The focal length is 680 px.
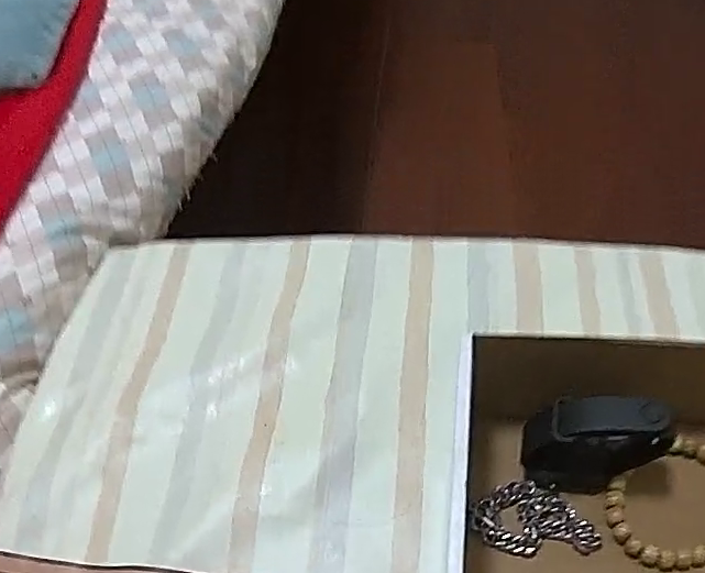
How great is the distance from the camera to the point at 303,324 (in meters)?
0.388

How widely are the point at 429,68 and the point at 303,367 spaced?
1155mm

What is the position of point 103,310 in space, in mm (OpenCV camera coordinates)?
(-161, 12, 418)

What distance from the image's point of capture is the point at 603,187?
1093 millimetres

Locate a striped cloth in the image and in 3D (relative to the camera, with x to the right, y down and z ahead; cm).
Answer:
[298,351], at (-3.0, 3.6, 37.5)

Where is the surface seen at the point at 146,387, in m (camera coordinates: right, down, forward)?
(-0.118, 0.055, 0.371)

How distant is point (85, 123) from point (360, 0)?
129.3 centimetres

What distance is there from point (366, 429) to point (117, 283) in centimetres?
20.5

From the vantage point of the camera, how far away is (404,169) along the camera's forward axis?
115.8 centimetres

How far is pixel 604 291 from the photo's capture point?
14.97 inches

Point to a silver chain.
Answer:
[528,518]

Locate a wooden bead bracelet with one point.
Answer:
[678, 516]

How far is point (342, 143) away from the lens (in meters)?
1.226

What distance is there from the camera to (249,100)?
1365mm

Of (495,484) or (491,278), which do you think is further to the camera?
(491,278)

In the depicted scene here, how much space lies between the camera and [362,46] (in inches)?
58.13

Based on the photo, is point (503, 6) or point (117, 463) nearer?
point (117, 463)

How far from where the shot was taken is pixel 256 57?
0.697 metres

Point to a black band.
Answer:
(591, 431)

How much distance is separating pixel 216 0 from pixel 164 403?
1.699ft

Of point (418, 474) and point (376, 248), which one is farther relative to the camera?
point (376, 248)
